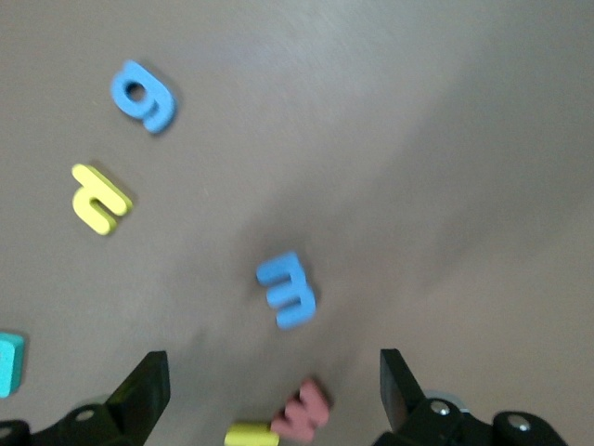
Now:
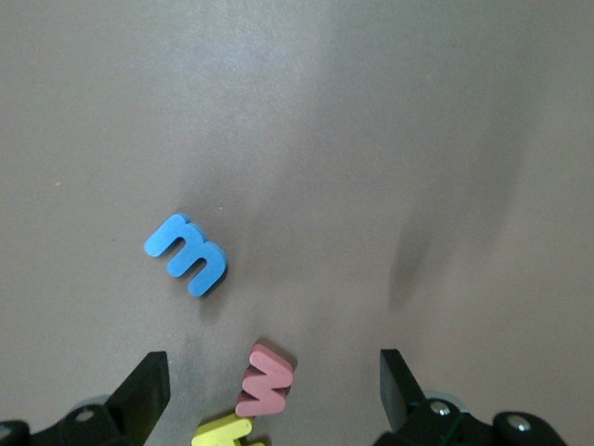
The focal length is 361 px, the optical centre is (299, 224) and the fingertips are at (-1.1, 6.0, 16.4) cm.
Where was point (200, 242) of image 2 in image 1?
[303, 284]
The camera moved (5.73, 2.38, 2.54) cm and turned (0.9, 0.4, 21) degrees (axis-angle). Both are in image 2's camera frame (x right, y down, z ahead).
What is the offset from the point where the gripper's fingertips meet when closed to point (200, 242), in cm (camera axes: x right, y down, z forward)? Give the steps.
Same point in image 1: (303, 284)
Lens distortion: small
Without the rotation = (303, 284) rotated by (-0.9, -0.4, -21) degrees = (323, 285)
Parallax in x = 323 - 200 = 123 px
Pixels from centre = 323 - 299 = 24 px
Depth = (focal length * move right - pixels from centre * move ahead) / parallax = (361 * 5.73 - 24 * 2.54) / 123 = (2068.53 - 60.96) / 123 = 2007.57 / 123 = 16.3 cm
Right of the camera = (x - centre x) * depth / focal length = (200 - 299) * 16.3 / 361 = -4.5 cm
Down from the camera = (y - centre y) * depth / focal length = (242 - 224) * 16.3 / 361 = 0.8 cm
Offset = (right, down, depth) - fingertips = (-4.5, 0.8, 16.3) - (-1.1, 6.0, 16.4) = (-3.4, -5.2, -0.1) cm
If I closed now, would that point be between the fingertips? no
